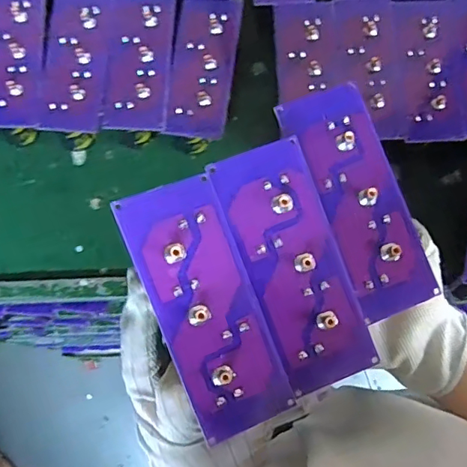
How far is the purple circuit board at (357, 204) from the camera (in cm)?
29.8
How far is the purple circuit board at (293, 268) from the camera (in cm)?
28.4
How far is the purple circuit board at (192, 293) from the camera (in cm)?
27.4
